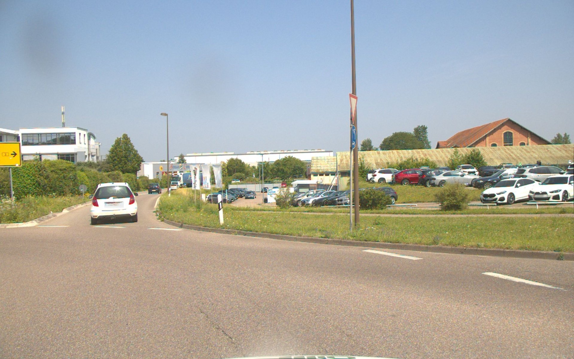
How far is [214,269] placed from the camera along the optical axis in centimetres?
867

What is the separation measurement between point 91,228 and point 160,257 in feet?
28.9

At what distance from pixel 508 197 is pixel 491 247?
2089 cm

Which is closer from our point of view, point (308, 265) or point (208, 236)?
point (308, 265)

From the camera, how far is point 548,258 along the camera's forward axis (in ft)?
29.8

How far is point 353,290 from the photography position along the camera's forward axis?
6.71 metres

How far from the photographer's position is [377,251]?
10.2 metres

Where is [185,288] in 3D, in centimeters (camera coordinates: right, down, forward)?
(-157, 158, 713)

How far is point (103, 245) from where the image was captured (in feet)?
40.3

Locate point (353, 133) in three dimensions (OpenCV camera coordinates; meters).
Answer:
(1.62, -1.07, 12.62)

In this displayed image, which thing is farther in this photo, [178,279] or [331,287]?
[178,279]

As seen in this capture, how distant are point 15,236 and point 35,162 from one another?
34.0m

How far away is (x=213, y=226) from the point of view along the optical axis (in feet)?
50.9

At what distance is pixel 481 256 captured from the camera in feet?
31.0

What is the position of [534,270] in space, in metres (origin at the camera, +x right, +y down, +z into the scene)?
(3.98, 1.46, 7.92)

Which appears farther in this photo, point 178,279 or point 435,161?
point 435,161

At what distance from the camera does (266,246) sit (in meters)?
11.5

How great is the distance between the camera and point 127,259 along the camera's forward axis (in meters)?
10.1

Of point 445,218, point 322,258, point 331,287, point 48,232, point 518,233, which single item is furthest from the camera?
point 445,218

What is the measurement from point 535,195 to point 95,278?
25452 millimetres

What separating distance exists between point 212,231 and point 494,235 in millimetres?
8210

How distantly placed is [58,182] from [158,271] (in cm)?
4620

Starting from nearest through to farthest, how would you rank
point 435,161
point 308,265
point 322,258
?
point 308,265 < point 322,258 < point 435,161
